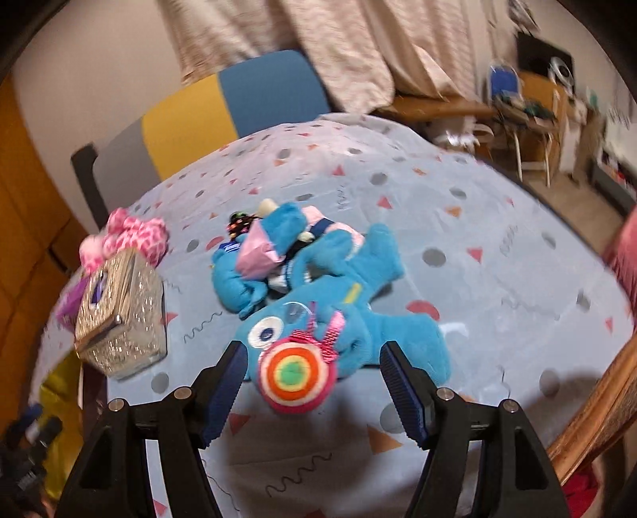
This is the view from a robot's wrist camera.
Prompt: So how far away from us is the spot at pixel column 283, row 175 in this picture (millimeters)? No need to be exact. Digits only.
Response: 483

Prompt: So how far away from us is the spot at pixel column 380, row 397 in this picture (millimeters)? No need to be exact. Digits only.
Response: 192

Prompt: So how far away from us is the spot at pixel column 405, row 179 in this picture (millimeters)? No need to be exact. Digits only.
Response: 395

